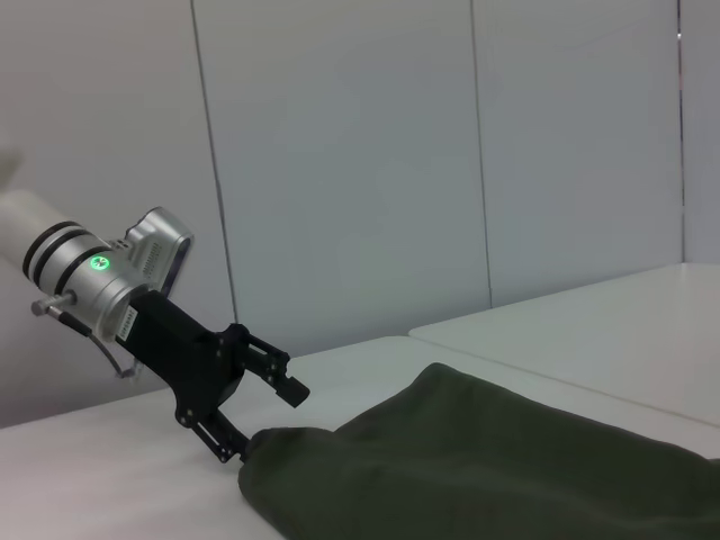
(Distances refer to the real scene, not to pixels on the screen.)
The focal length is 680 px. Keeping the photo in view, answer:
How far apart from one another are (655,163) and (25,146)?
0.94 m

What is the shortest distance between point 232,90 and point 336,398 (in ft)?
1.35

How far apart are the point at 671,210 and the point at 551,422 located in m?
0.74

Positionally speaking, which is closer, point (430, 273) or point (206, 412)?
point (206, 412)

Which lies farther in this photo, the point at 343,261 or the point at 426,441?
the point at 343,261

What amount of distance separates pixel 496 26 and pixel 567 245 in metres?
0.36

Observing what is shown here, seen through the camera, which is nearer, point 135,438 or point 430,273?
point 135,438

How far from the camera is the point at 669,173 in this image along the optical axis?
1.16 metres

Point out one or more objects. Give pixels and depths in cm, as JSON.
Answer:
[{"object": "shirt", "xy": [484, 466], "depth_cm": 49.8}, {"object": "pale panelled wall", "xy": [450, 169], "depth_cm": 99.0}]

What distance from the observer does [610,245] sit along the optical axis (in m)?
1.13

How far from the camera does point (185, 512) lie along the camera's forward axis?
479mm

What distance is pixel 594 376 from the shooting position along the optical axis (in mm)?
673

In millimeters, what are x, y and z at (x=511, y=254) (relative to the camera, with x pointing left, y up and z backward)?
(-223, 26, -1055)

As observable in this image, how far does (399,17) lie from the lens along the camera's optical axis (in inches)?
36.36

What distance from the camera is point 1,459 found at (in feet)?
2.02

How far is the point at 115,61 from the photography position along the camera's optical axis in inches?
31.00

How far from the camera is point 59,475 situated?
56.9 centimetres

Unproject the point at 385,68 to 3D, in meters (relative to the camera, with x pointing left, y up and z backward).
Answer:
(-0.025, 0.276, -0.925)
